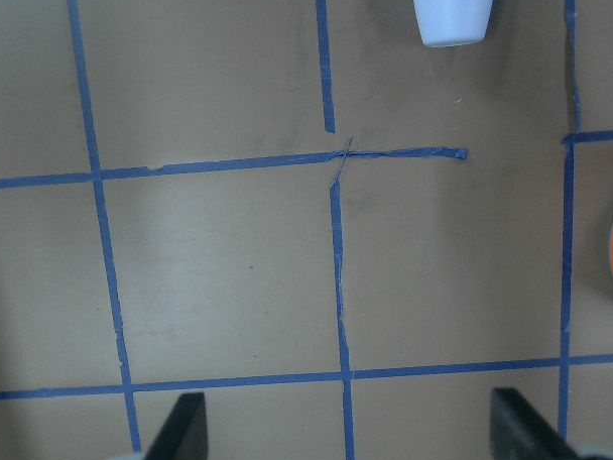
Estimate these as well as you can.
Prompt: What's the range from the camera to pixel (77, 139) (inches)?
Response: 18.9 in.

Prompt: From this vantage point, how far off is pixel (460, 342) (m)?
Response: 0.504 m.

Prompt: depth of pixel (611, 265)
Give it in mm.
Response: 469 mm.

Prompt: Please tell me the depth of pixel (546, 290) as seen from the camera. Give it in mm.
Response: 492 mm.

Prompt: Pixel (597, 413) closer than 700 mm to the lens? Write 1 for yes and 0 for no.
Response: 1

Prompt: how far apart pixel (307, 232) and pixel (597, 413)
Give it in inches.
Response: 15.0 in.

